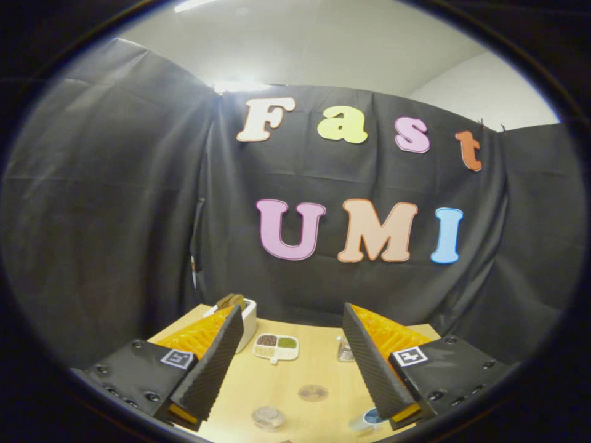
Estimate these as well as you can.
(1) Say how far the pale wooden table at (293, 375) is from the point at (184, 148). Give it in metres. A rough figure will do.
Solution: 1.09
(2) which is deeper the point at (184, 148) or the pale wooden table at (293, 375)
Solution: point at (184, 148)
(3) Along the viewing direction, how far away is the point at (178, 204) (metres)? A rough figure will do.
Solution: 0.78
(4) What's the depth to the point at (372, 254) (metres)? A rough figure will do.
Solution: 0.78
(5) Estimate the camera's range to the point at (433, 191). Give it in metres. A rough figure will do.
Solution: 0.74
(6) Estimate the camera's range to the point at (241, 146). Give it in metres. A rough figure will do.
Solution: 0.87
